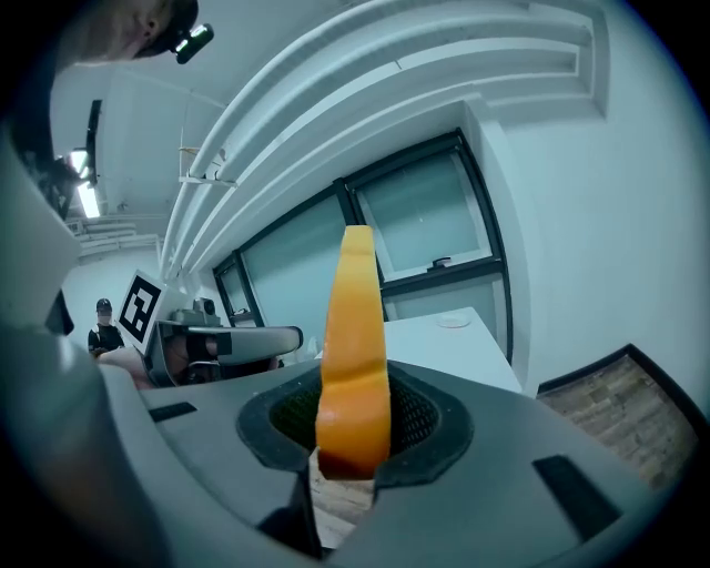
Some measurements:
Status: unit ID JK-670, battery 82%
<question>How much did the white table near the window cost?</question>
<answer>The photo doesn't show what the table cost, so I can't tell.</answer>
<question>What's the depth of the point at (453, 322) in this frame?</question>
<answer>around 70.6 cm</answer>
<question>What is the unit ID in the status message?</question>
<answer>JK-670</answer>
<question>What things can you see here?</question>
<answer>An orange tapered object, a gripper, windows, a white table, pipes, a black-and-white square marker, lights and people.</answer>
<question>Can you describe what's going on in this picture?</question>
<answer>A wide fisheye view from a gripper shows an orange and yellow tapered object held up close in the middle. Behind it is a pale room with dark-framed windows, a white table and pipes running along near the ceiling. A person in a dark cap is in the background on the left, and part of another person's head shows at the top left.</answer>
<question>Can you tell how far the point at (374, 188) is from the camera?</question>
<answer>around 111.4 cm</answer>
